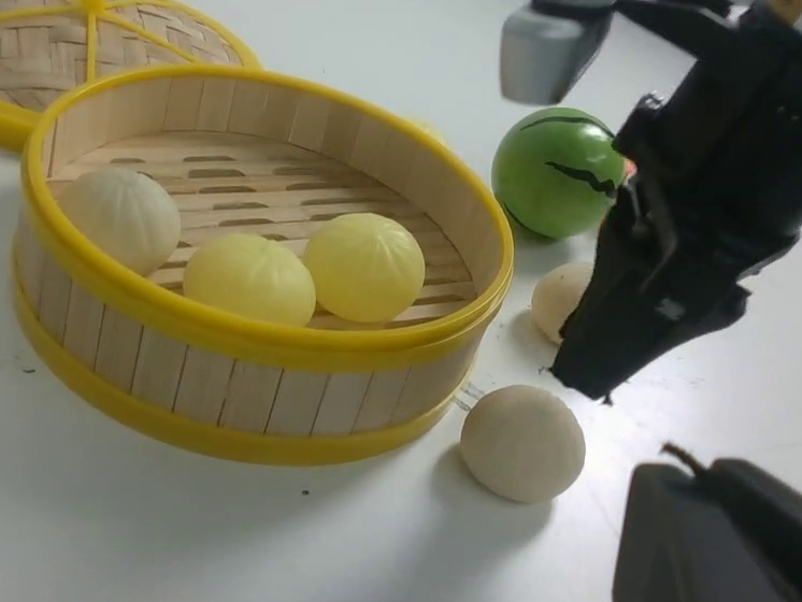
1. Find the true width of the steamer basket @ 273,154. (in m)
0.194m
2. Find the distance between the watermelon ball and the camera. (in m)
0.543m
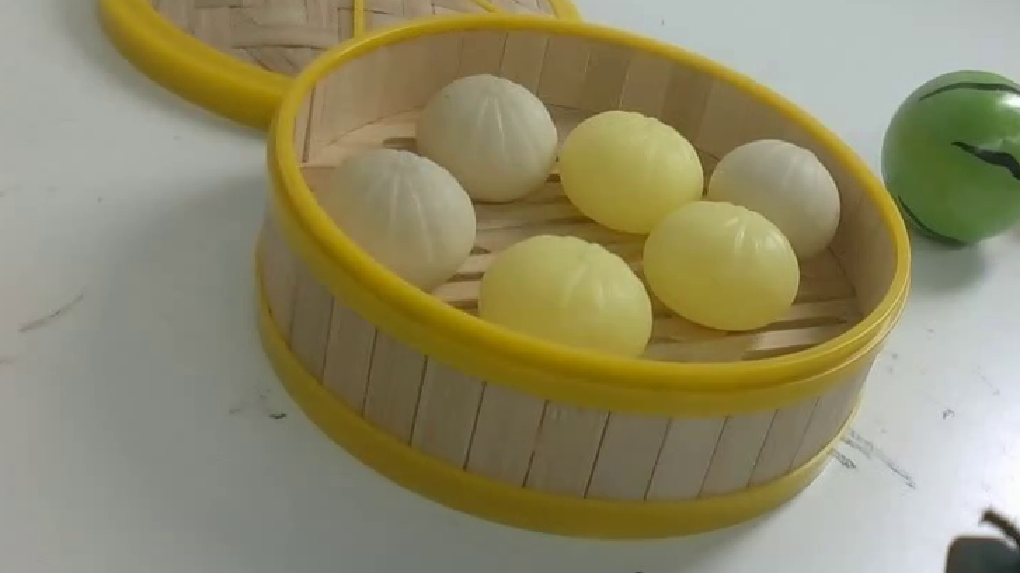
3. Find the distance between the watermelon ball and the camera. (in m)
0.542m
